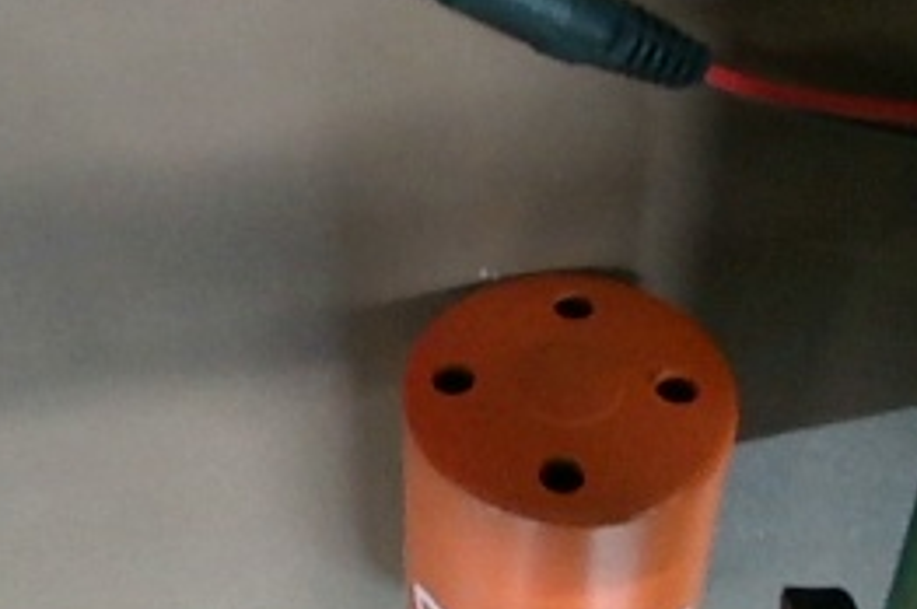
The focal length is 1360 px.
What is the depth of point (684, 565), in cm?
17.8
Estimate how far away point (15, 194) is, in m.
0.17
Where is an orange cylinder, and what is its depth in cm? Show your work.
Position in the image: (568, 393)
Opposite edges: (407, 558), (708, 558)
Size in pixels = 708 - 407 = 301 px
Real size: about 4.0 cm
Distance = focal length * real size / size in pixels = 1360 * 4.0 / 301 = 18.1 cm
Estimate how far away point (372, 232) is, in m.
0.19
